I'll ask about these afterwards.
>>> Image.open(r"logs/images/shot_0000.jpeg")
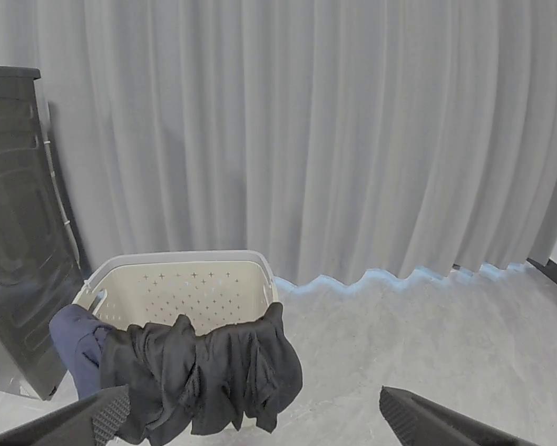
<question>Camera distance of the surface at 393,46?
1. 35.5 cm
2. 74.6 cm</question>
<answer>2.</answer>
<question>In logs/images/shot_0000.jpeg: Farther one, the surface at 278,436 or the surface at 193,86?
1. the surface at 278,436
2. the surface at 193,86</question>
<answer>2.</answer>
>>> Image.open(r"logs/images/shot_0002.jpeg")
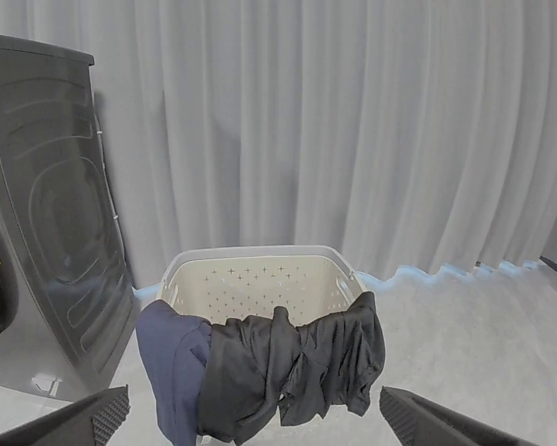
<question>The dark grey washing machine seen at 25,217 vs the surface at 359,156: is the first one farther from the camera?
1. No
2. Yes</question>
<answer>1.</answer>
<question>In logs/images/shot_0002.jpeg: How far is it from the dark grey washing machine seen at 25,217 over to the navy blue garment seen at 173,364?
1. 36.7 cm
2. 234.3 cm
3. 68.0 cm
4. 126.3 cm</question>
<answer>1.</answer>
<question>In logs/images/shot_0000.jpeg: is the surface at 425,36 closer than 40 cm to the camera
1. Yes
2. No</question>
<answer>2.</answer>
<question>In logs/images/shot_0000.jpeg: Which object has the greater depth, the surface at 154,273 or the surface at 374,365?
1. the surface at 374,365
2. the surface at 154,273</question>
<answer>1.</answer>
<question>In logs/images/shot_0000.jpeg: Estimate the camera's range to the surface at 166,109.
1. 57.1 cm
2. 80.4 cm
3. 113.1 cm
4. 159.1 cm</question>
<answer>2.</answer>
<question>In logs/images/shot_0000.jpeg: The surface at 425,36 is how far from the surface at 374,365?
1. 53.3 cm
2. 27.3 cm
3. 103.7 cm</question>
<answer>3.</answer>
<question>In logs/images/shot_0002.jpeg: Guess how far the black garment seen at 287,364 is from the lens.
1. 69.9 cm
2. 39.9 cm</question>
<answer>2.</answer>
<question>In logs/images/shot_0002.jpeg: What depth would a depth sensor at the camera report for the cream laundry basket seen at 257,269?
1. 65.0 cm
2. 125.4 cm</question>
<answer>1.</answer>
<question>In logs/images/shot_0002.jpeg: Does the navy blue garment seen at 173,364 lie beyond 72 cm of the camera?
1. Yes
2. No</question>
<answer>2.</answer>
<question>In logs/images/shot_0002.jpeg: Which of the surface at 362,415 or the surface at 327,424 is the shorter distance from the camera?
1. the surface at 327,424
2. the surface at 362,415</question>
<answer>2.</answer>
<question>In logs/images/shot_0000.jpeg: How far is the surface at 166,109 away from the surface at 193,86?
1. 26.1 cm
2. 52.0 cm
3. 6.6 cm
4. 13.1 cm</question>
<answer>4.</answer>
